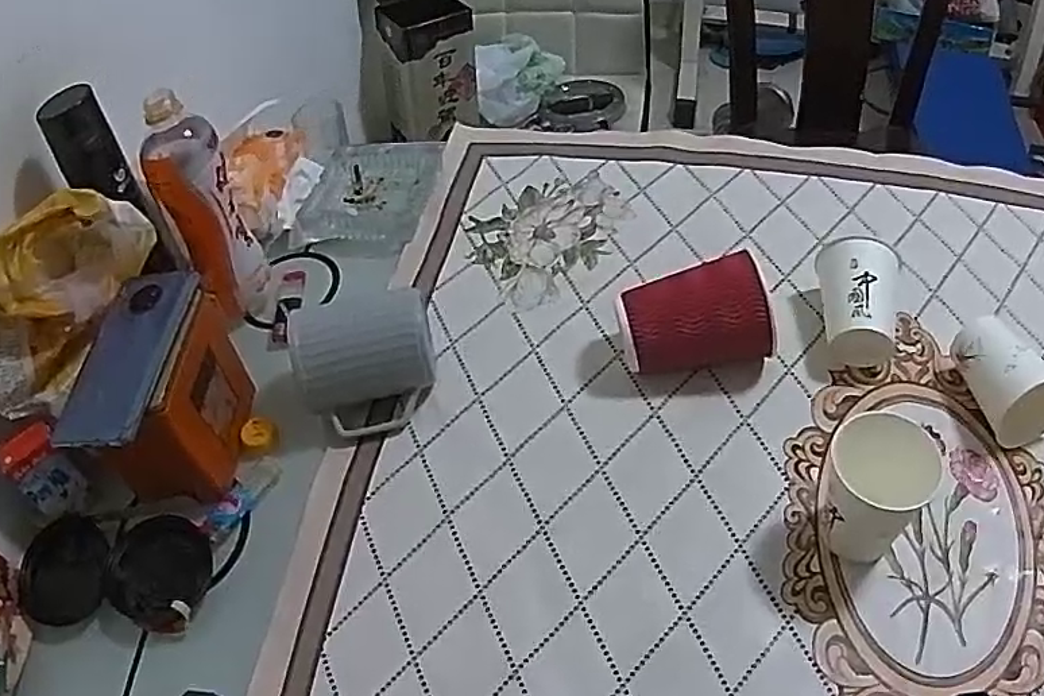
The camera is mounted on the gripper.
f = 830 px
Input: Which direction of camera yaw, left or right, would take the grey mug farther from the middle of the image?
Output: right
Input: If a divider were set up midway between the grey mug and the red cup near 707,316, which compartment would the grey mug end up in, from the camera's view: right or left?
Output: left
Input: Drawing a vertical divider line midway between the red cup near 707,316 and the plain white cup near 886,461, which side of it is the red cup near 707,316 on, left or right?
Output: left
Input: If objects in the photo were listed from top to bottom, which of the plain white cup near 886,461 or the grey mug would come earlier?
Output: the grey mug
